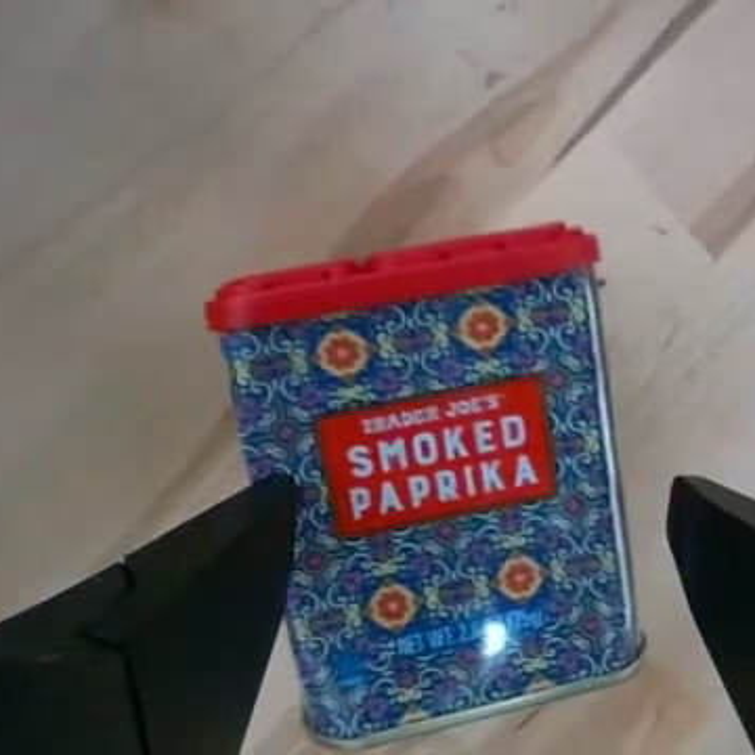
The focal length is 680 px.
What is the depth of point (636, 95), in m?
0.154
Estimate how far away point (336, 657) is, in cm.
11.6
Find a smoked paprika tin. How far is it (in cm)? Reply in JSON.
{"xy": [418, 378], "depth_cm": 10.9}
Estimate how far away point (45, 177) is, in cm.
13.8
